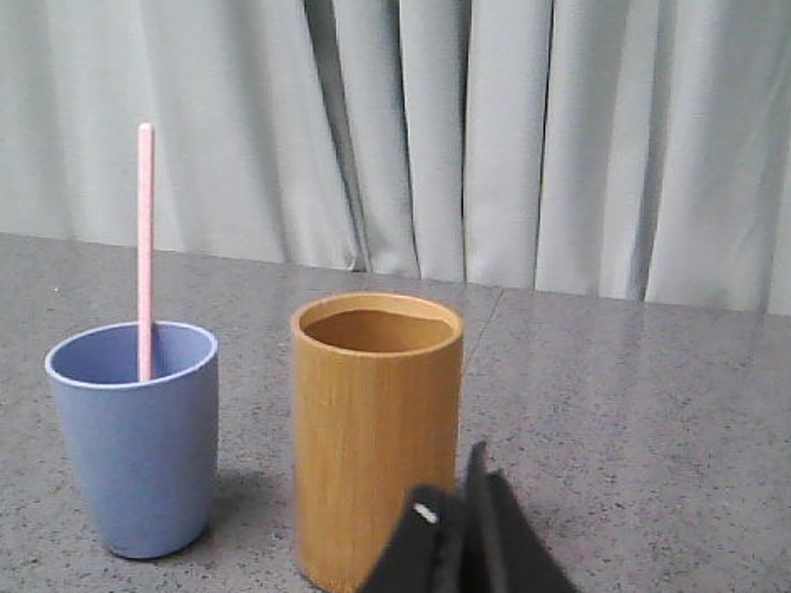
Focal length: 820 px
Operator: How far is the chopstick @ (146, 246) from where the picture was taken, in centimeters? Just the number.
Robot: 43.7
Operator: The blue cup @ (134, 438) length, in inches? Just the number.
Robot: 4.8
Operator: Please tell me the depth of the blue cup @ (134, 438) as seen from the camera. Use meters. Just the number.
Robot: 0.382
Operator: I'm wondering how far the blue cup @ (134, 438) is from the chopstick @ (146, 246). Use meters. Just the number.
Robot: 0.109
